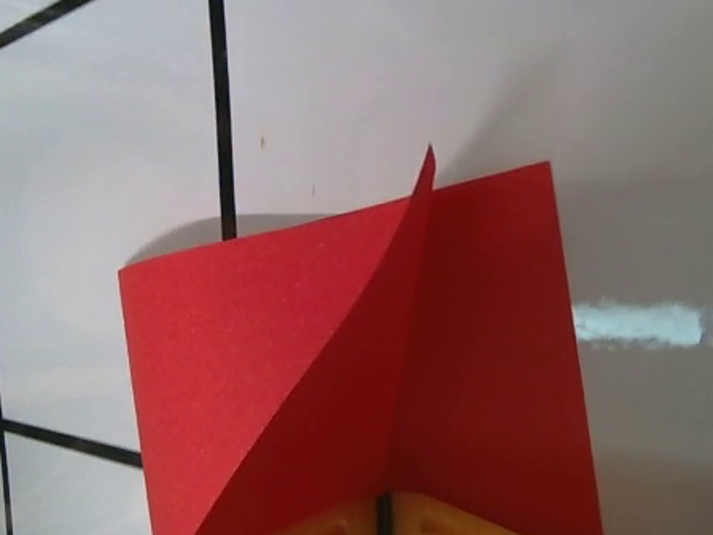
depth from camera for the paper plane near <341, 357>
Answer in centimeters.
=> 9.0
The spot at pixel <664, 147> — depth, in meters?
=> 0.070
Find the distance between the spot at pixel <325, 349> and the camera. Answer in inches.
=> 3.6
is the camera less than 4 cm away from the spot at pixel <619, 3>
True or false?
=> False
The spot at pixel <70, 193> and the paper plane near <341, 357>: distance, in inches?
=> 3.5
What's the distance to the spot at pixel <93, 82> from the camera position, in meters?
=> 0.137
